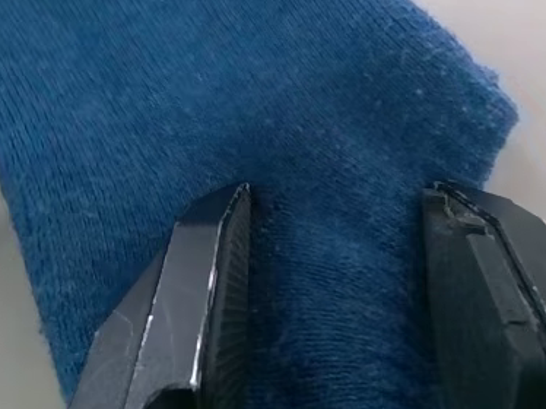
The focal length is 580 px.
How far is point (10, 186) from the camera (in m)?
0.093
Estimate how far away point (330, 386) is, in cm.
8.3
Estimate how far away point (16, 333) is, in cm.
8.8
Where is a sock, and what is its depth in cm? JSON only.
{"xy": [155, 32], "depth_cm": 11.0}
